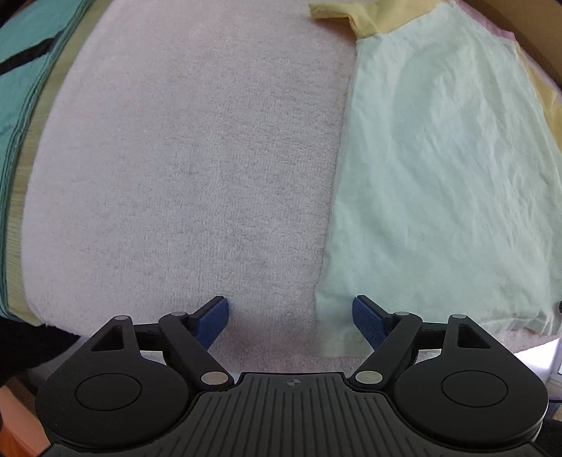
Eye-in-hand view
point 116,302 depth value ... 143 mm
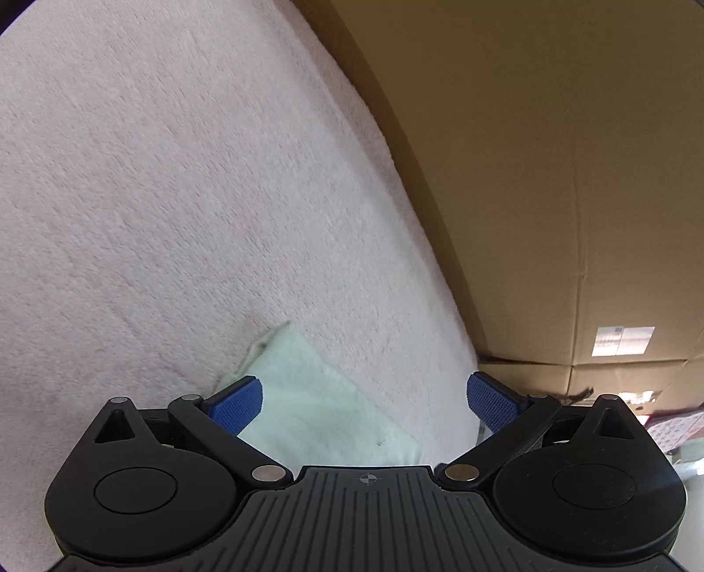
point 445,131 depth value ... 243 mm
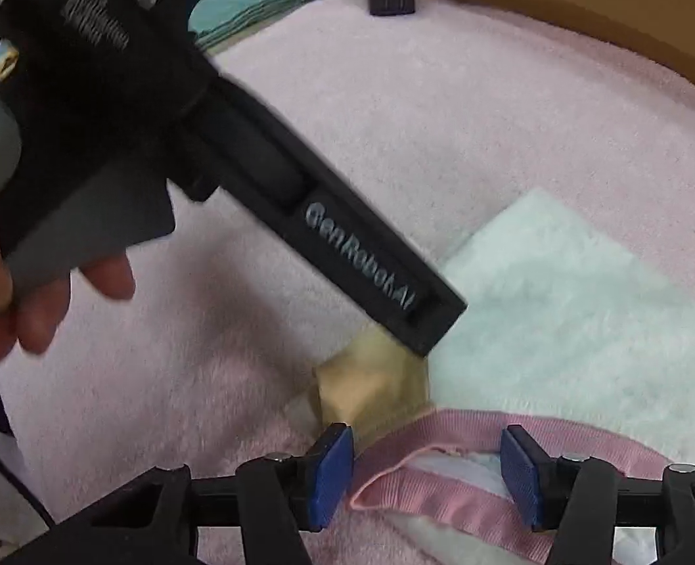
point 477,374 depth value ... 171 mm
